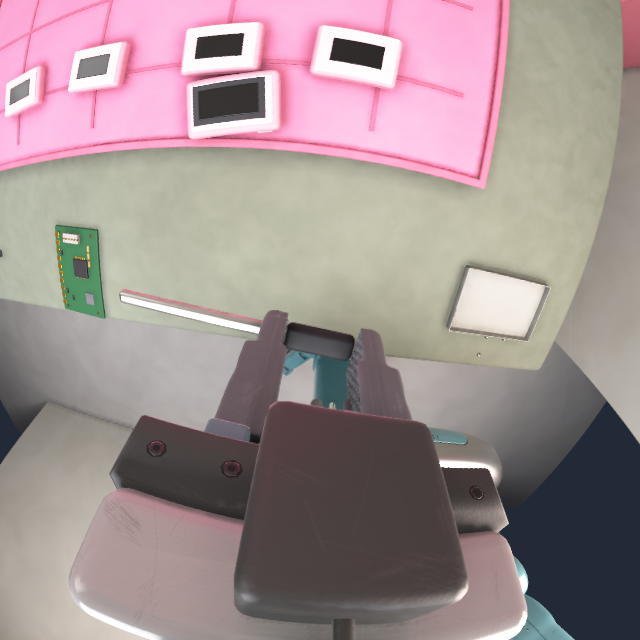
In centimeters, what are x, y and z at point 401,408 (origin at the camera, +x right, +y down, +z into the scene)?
(2.9, 3.1, 10.6)

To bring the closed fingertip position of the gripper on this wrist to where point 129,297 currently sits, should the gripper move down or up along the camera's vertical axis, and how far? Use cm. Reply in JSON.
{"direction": "up", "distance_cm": 2.4}

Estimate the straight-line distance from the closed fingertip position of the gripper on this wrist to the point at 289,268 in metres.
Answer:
0.442

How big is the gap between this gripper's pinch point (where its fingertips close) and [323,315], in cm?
47.2

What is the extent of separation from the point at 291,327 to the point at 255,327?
0.018 metres

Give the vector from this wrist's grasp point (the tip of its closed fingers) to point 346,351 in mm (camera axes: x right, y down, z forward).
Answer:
(14, 4, -1)

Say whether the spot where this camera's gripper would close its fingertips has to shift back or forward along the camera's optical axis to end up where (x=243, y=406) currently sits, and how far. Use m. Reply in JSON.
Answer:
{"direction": "back", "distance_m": 0.067}

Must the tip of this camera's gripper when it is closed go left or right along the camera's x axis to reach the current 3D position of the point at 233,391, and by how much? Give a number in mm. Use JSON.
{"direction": "left", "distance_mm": 27}

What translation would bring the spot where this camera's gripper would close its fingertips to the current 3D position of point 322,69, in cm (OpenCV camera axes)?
(0.4, -37.5, 20.4)

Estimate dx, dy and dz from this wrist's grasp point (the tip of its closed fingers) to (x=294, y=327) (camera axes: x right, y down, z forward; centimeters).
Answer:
(-1.2, -0.8, -0.4)

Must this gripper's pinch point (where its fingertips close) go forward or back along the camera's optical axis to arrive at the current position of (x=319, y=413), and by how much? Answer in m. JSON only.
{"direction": "back", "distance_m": 0.104}

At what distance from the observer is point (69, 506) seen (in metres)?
1.231

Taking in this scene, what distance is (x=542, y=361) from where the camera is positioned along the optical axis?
0.676m

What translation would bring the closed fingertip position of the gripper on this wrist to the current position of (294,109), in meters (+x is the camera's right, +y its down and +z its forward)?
(-0.039, -0.338, 0.259)

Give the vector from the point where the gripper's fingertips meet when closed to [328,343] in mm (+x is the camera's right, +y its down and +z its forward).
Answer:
(5, 0, -3)

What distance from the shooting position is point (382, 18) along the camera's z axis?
1.088ft

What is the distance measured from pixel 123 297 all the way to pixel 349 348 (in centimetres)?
12.6

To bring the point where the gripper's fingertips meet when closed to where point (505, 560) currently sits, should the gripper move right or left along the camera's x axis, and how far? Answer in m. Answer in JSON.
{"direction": "right", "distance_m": 0.042}

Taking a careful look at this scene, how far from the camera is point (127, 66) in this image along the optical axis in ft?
1.178
